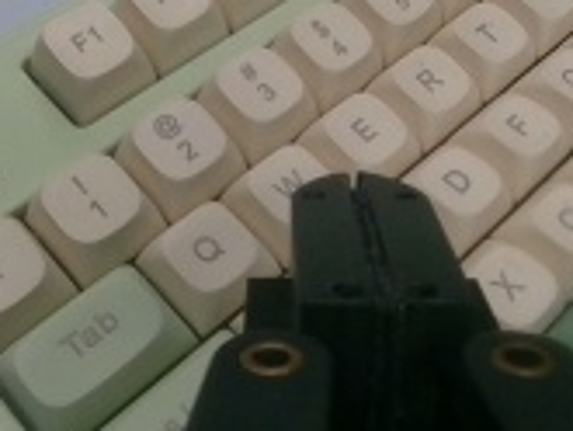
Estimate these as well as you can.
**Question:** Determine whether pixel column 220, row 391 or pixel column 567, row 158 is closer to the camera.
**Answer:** Pixel column 220, row 391.

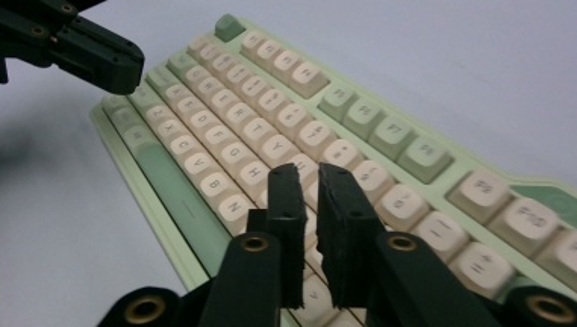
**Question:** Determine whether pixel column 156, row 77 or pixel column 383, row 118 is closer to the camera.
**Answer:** Pixel column 383, row 118.

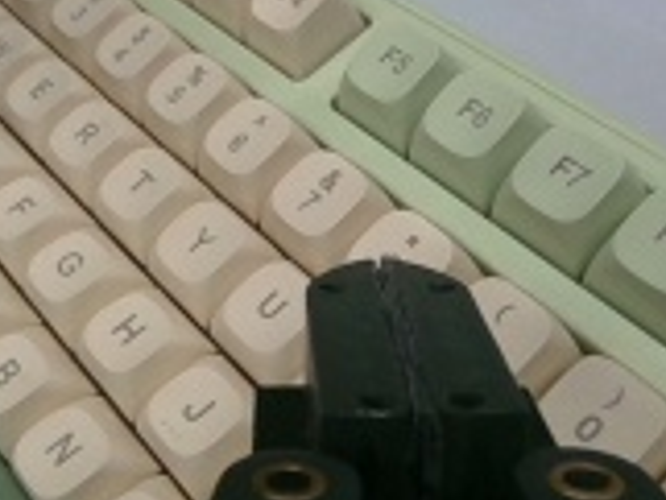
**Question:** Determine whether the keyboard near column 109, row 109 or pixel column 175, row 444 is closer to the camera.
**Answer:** Pixel column 175, row 444.

